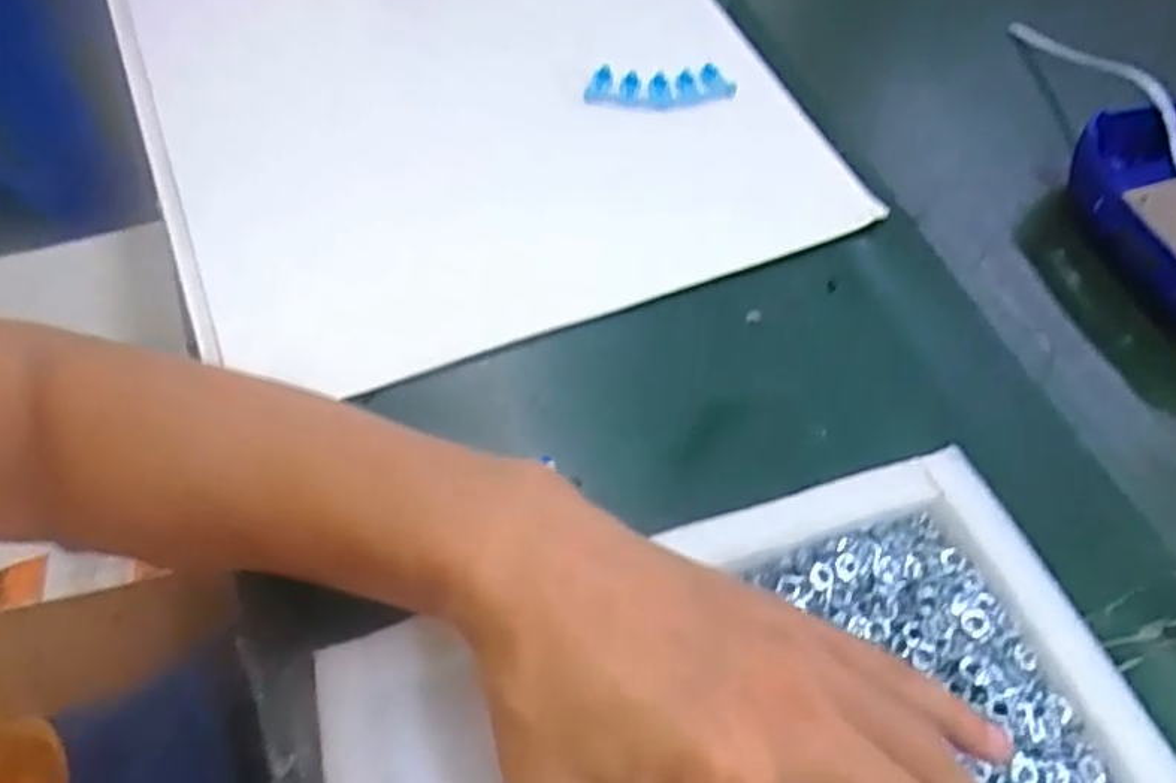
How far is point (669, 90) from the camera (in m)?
0.58
